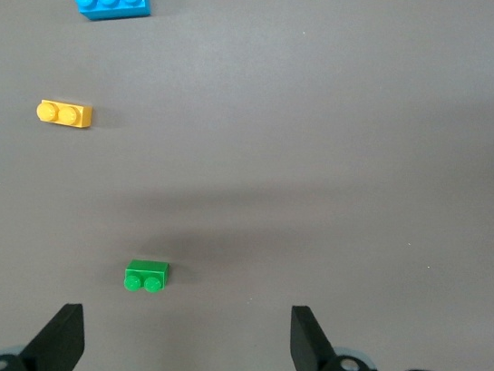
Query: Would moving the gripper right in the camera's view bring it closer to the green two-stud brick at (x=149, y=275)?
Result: no
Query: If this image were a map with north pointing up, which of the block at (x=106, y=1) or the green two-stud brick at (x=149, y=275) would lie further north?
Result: the block
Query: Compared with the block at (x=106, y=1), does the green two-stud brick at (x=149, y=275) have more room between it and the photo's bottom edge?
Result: no
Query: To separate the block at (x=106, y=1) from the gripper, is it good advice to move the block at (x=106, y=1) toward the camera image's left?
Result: yes
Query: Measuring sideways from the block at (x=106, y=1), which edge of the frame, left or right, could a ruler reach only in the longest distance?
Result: right
